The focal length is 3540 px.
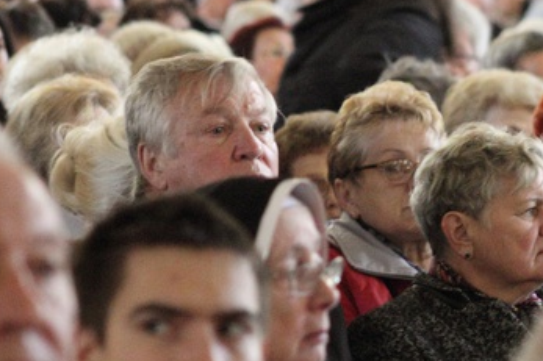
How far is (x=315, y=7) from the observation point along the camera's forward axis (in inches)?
485

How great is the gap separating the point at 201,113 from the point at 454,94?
2779 mm

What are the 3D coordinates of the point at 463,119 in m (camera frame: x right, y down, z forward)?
(0.57, -0.18, 10.47)

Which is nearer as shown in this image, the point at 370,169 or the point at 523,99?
the point at 370,169

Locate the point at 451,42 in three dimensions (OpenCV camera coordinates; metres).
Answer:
(0.65, -0.50, 12.71)

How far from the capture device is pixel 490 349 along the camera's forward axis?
7521 millimetres

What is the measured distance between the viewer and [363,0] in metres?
12.3

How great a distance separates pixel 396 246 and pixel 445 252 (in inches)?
31.1

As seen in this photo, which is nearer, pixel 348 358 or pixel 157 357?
pixel 157 357

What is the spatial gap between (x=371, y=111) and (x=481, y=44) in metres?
5.44

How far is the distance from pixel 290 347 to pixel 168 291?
3.32 feet

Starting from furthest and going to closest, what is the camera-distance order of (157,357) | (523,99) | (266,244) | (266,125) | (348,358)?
(523,99) → (266,125) → (348,358) → (266,244) → (157,357)

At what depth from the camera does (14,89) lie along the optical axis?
35.6ft

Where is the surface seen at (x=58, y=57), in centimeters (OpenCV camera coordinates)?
(-65, -38, 1076)

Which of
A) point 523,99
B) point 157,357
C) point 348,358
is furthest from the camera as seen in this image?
point 523,99

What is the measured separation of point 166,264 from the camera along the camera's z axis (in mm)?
4464

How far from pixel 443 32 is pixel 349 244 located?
416 cm

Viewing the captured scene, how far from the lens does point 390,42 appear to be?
11865 millimetres

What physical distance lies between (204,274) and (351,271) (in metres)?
3.93

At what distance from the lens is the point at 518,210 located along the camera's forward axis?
26.0 ft

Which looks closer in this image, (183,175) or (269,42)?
(183,175)

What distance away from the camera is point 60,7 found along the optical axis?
1455 cm

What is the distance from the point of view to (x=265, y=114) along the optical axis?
8055 mm
